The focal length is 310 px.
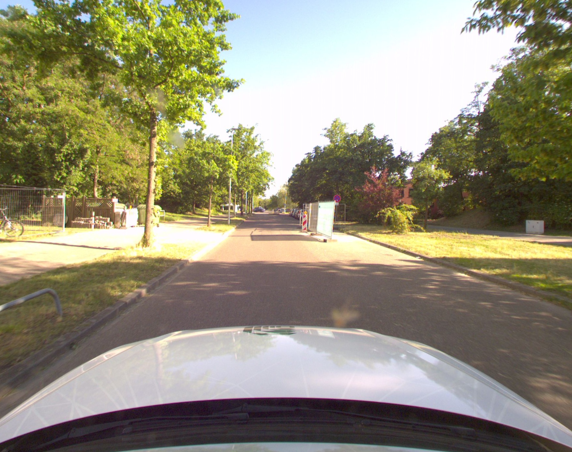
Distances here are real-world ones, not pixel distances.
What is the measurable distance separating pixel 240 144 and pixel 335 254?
24.6 metres

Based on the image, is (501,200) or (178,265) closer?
(178,265)

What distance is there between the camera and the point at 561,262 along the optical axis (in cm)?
995

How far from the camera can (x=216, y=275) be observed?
7394mm

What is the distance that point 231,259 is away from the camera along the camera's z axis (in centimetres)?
973

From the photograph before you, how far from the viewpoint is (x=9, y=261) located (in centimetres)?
727

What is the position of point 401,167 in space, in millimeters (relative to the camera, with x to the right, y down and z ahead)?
(12898, -6591, 36234)

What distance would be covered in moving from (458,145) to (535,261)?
23631 mm

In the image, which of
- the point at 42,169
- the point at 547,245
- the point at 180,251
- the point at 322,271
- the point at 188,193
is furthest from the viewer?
the point at 188,193

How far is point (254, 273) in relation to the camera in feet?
25.0

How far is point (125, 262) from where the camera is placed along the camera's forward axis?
26.1ft

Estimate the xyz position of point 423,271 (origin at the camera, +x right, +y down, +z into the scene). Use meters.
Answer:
(3.52, 1.15, 8.52)

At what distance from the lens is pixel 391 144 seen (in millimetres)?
35504

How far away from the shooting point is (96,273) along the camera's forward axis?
652 centimetres

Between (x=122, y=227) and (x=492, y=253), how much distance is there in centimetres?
1755

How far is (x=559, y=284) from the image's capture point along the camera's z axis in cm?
706

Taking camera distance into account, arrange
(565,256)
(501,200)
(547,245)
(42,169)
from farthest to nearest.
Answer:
(501,200), (42,169), (547,245), (565,256)

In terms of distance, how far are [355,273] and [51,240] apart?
11.1m

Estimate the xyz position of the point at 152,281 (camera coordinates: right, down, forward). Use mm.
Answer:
(-2771, 1114, 6375)

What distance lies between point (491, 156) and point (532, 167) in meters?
21.6

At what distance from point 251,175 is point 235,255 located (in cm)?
3211

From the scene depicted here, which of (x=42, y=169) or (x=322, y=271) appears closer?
(x=322, y=271)
